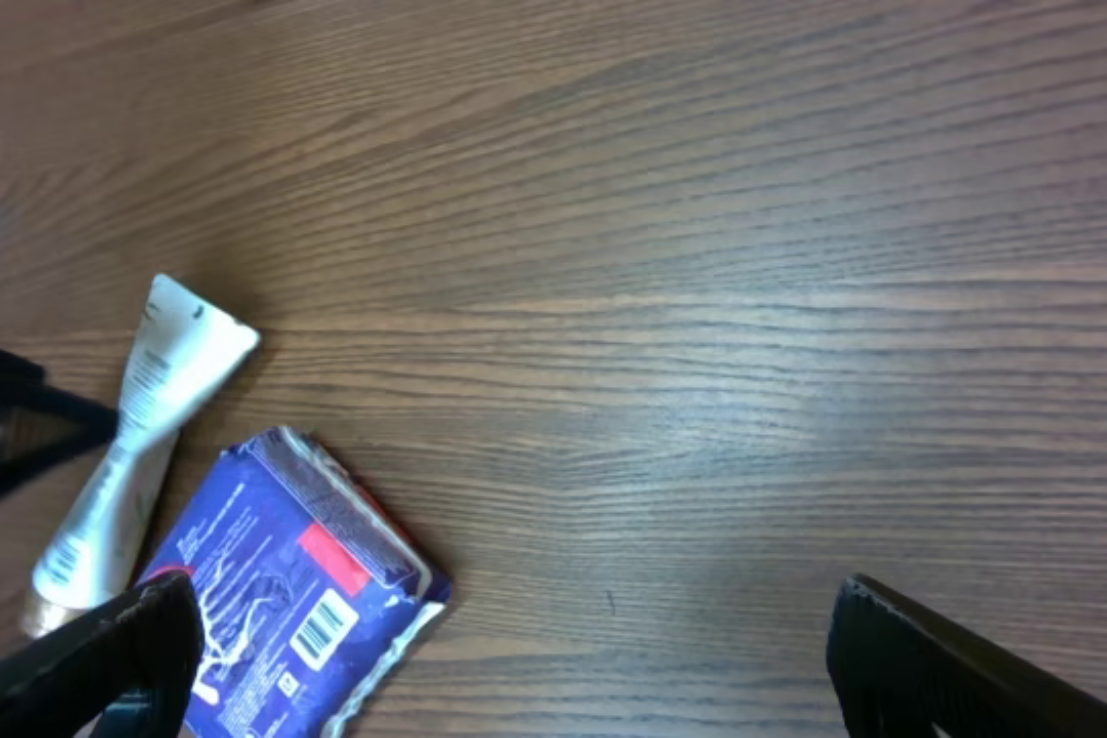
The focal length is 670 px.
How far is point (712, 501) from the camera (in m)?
0.294
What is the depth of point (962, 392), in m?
0.265
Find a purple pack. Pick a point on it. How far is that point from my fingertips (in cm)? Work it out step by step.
Where the fingertips would meet: pixel (509, 610), depth ~ 9.5 cm
Purple pack: pixel (322, 593), depth ~ 29.5 cm
Forward = object depth - fingertip depth = 29.5 - 9.5 = 20.0 cm
Right of the fingertips ~ -8.3 cm
Down from the fingertips ~ 6.6 cm
Distance = sqrt(forward**2 + right**2 + down**2) = sqrt(20.0**2 + (-8.3)**2 + 6.6**2) = 22.6 cm
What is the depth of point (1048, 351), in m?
0.257
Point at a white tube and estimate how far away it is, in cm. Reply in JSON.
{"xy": [191, 349], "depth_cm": 35.3}
